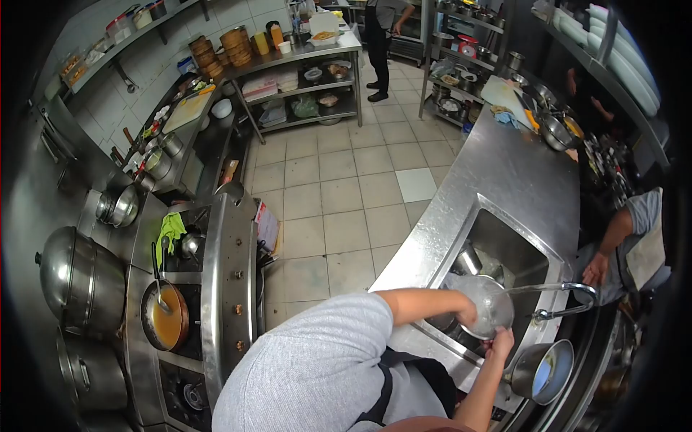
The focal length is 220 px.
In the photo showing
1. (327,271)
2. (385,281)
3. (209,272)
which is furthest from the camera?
(327,271)

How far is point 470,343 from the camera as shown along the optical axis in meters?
0.586

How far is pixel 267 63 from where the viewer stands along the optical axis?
4.767ft

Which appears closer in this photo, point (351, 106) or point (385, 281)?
point (385, 281)

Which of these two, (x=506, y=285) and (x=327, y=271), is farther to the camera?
(x=327, y=271)

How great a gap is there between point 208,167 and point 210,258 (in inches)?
35.06

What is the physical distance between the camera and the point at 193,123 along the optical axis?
1029mm

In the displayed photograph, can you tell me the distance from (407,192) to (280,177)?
105.5cm

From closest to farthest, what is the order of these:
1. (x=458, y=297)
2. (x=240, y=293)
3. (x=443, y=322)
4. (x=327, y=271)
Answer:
(x=458, y=297)
(x=443, y=322)
(x=240, y=293)
(x=327, y=271)

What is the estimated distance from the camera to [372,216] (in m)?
1.585

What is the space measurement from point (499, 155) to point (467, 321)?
63.2 cm

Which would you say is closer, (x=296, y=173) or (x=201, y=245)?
(x=201, y=245)

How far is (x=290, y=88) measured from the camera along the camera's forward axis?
1.574 metres

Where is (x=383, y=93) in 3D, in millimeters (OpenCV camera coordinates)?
(455, -1319, 2128)

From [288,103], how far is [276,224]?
1.197 meters

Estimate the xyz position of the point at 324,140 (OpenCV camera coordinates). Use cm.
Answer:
(-15.8, -67.7, 194.1)

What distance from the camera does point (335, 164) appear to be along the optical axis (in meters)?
1.830

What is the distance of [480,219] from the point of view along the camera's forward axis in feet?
2.491

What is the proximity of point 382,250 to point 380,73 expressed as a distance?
6.054 ft

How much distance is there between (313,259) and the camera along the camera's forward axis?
1476mm

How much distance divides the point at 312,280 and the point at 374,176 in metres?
0.921

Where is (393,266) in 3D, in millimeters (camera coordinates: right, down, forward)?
(139, 137, 572)

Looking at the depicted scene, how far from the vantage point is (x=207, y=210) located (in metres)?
0.851
